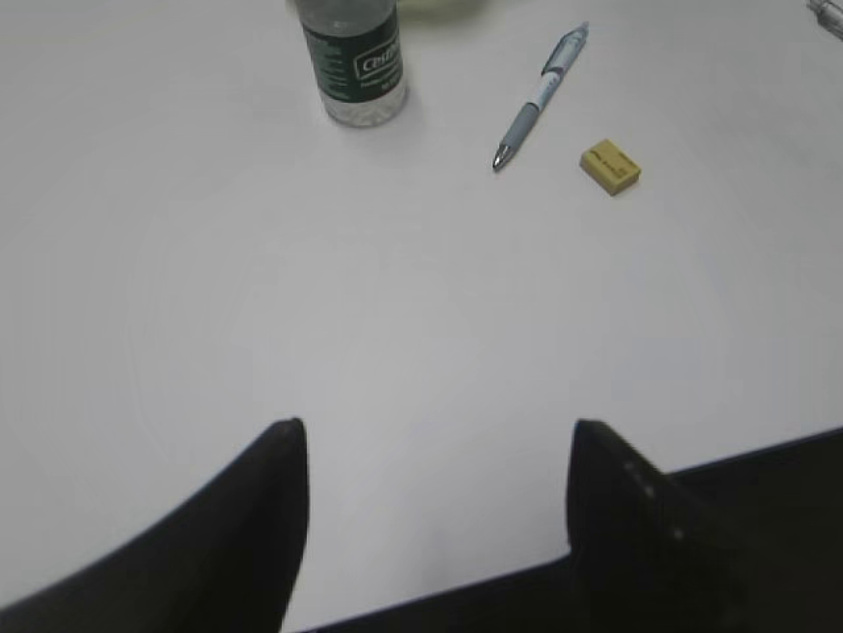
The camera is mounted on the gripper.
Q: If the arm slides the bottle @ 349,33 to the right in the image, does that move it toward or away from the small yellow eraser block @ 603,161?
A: toward
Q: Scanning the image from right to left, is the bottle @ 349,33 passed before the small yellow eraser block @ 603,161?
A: no
